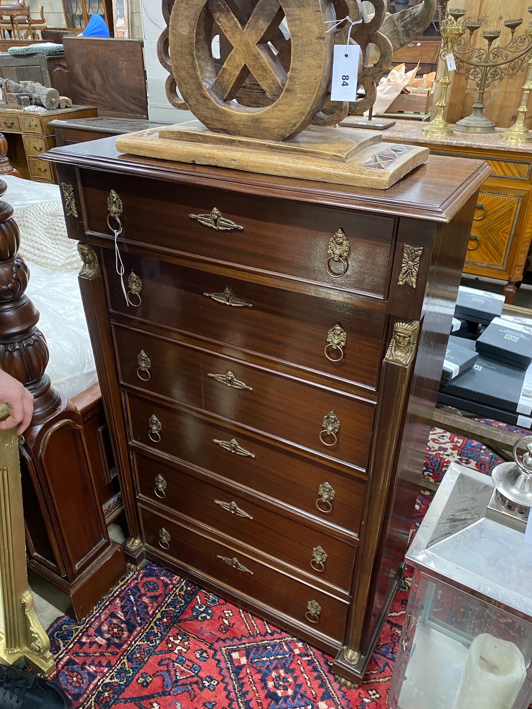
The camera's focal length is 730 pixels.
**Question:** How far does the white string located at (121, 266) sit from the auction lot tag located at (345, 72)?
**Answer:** approx 0.66m

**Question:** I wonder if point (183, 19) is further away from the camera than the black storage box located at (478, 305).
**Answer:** Nope

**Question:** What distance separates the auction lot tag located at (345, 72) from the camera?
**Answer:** I'd say 1.35m.

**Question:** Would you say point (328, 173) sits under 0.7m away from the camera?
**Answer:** Nope

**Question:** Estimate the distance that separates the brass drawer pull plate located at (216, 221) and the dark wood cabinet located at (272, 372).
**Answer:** Somewhere around 0.34m.

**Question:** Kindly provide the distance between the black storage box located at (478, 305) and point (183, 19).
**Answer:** About 1.41m, straight-line.

